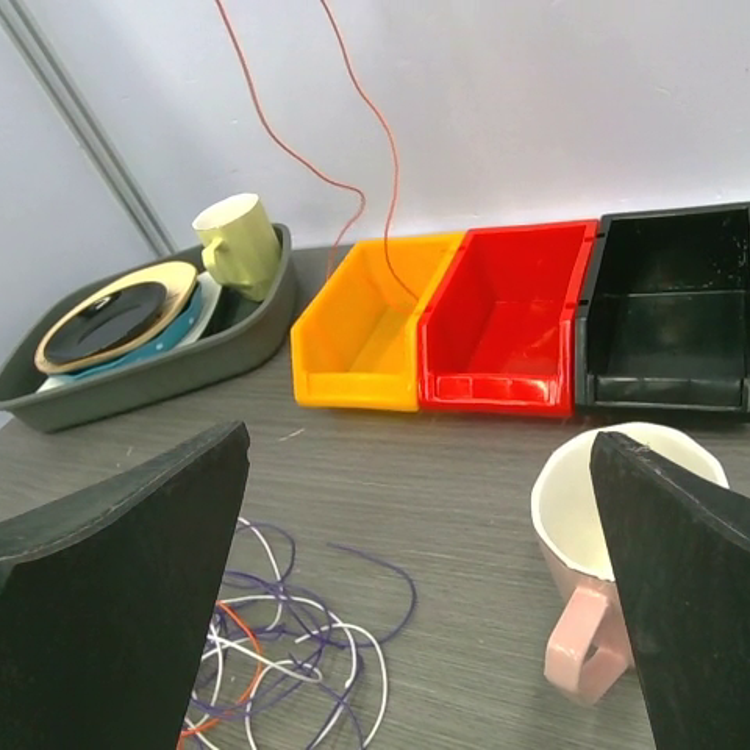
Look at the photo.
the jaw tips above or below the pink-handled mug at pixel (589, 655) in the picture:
above
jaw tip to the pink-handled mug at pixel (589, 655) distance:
14 cm
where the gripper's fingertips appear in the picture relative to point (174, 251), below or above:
below
